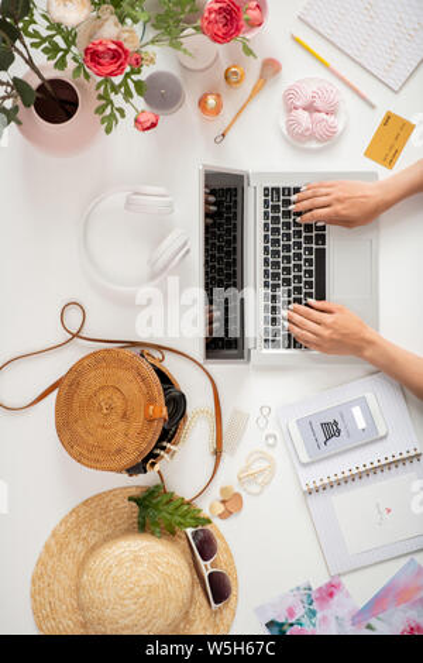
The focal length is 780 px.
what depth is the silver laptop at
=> 1.35 m
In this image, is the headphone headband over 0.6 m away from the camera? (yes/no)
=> yes
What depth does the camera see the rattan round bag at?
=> 1.26 m
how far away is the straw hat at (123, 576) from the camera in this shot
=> 1.25 m
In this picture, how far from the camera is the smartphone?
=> 1.38 m
